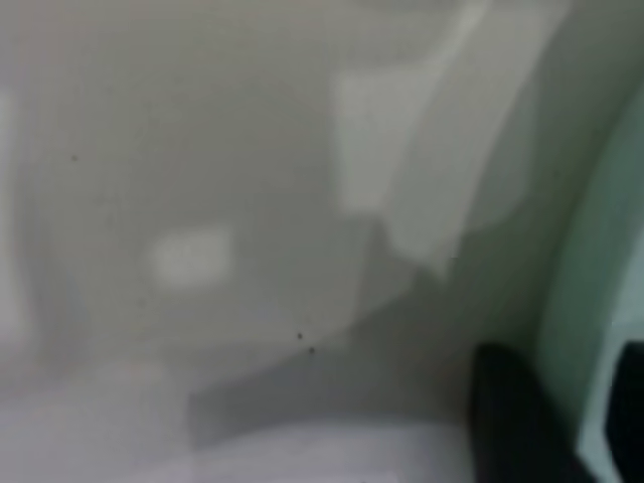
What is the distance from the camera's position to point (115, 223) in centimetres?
9.1

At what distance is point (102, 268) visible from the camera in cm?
9.2

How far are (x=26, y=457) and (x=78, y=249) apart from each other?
35 millimetres

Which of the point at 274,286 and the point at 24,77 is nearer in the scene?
the point at 24,77

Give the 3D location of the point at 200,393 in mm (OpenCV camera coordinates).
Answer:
(-22, 25, 104)

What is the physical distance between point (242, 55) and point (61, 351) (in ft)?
0.171

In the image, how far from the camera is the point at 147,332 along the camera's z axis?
0.321 ft

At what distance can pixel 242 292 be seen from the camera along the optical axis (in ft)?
0.330

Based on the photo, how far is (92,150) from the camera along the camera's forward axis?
0.087 metres

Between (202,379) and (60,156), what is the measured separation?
0.138ft

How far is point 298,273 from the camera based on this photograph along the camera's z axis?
4.03 inches

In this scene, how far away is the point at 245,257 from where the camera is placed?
9.9 centimetres

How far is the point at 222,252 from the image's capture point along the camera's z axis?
0.097 m

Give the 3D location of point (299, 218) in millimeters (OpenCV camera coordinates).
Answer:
(-5, -5, 99)

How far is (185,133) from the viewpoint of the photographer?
9.0 cm

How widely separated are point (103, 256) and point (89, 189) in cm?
1.0

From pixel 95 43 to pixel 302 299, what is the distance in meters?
0.049

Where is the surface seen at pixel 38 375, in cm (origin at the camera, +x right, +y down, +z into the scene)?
(-4.4, 1.9, 9.5)
